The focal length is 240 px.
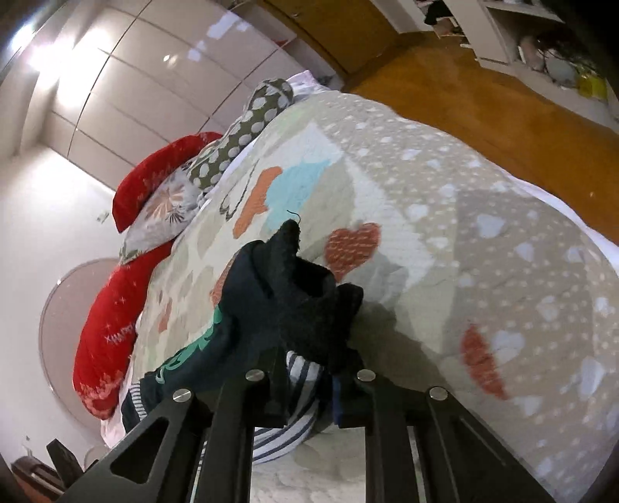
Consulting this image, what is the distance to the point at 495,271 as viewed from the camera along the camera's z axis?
0.087m

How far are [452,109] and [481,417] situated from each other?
1.344 m

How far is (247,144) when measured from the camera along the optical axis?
23.12 inches

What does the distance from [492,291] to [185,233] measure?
0.762 meters

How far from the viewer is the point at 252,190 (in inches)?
13.55

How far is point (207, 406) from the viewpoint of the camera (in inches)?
2.46

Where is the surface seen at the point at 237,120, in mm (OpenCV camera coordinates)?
(-193, -408, 559)

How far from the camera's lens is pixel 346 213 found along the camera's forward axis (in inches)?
7.01

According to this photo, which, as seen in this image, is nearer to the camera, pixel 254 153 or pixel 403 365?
pixel 403 365

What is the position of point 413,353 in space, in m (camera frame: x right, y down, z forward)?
(0.051, 0.041, 0.099)

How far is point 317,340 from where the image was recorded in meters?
0.097

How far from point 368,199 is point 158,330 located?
20.99 inches

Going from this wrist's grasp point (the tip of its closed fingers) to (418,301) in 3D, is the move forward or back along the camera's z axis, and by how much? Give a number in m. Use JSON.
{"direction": "back", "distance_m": 0.019}

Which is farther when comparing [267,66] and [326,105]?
[267,66]

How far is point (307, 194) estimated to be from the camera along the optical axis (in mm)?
228

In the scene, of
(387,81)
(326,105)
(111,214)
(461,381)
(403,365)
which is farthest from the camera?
(111,214)

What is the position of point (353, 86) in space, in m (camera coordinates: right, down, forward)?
(0.446, -1.681, 1.732)

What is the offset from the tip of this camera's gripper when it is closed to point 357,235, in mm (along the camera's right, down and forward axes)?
(34, -58, 32)

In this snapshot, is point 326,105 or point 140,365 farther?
point 140,365

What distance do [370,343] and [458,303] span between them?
0.166ft

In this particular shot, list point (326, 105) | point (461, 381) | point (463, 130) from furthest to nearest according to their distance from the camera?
point (463, 130)
point (326, 105)
point (461, 381)

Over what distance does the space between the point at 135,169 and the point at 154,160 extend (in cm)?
8.8

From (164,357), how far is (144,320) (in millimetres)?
363

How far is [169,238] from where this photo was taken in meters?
0.748

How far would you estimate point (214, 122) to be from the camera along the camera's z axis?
1.708 metres

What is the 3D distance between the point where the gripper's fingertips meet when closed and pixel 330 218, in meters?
0.097

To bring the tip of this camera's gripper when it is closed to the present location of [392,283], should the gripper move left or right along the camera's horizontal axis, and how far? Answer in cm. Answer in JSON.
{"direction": "right", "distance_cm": 4.7}
